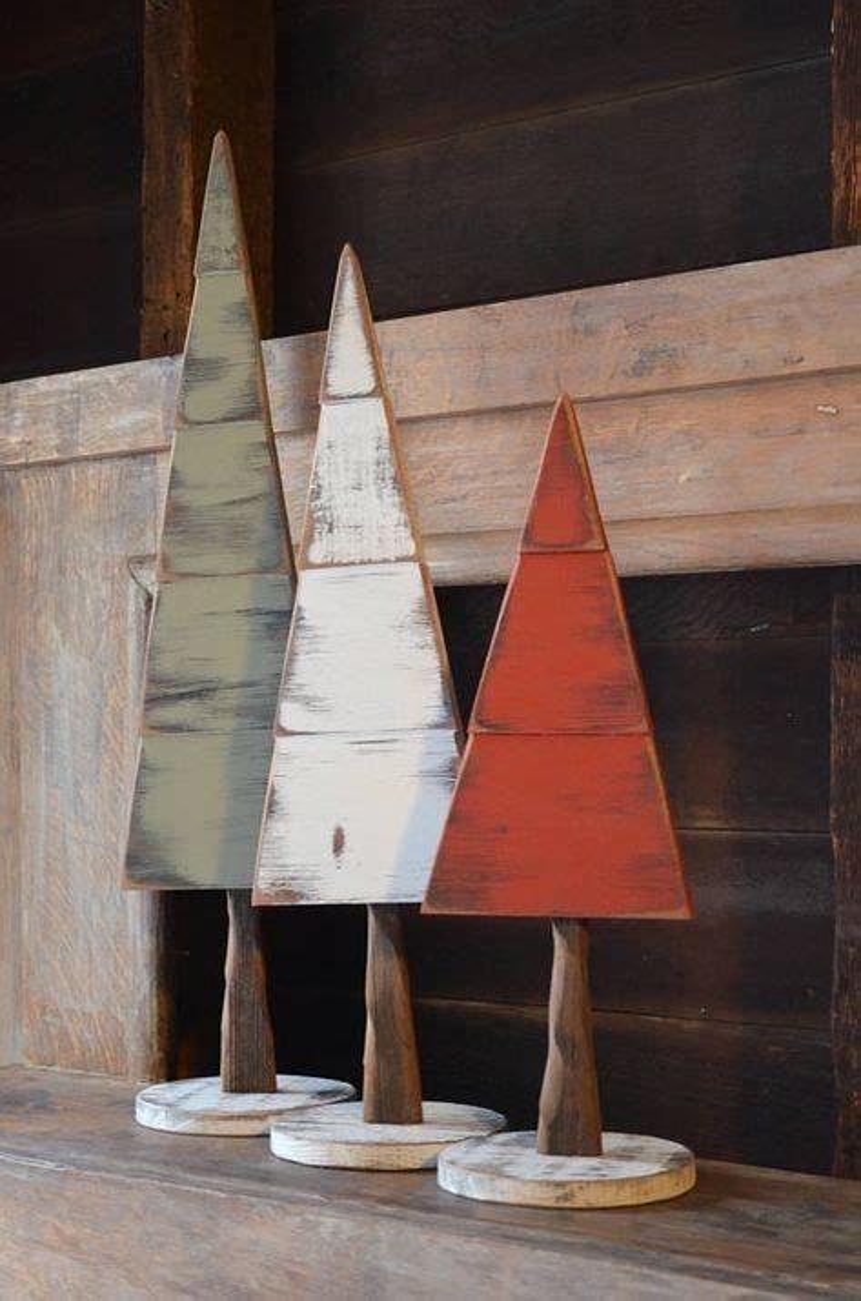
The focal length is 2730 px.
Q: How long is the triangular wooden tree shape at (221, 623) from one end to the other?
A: 61 centimeters
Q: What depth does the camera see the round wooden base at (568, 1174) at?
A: 150 centimeters
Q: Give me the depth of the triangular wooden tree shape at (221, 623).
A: 175 centimeters
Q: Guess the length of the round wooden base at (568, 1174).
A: 14 centimeters
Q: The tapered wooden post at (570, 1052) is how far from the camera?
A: 154 centimeters
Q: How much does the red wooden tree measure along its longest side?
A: 43 centimeters
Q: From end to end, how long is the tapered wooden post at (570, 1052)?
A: 13 centimeters
